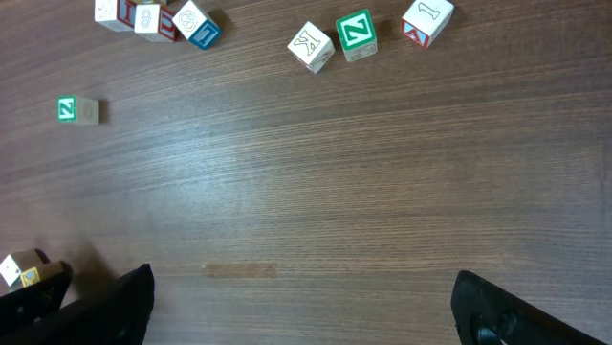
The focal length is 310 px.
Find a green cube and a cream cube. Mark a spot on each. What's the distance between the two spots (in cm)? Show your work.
Green cube: at (356, 25), depth ≈ 26.9 cm
Cream cube: at (311, 46), depth ≈ 28.0 cm
Gap in the image plane ≈ 4.1 cm
Depth gap = 28.0 − 26.9 = 1.1 cm
Total distance = √(gap in the image plane² + depth gap²) = √(4.1² + 1.1²) = 4.2 cm
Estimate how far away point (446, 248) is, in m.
0.281
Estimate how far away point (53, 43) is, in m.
0.397
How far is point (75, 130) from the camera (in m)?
0.389
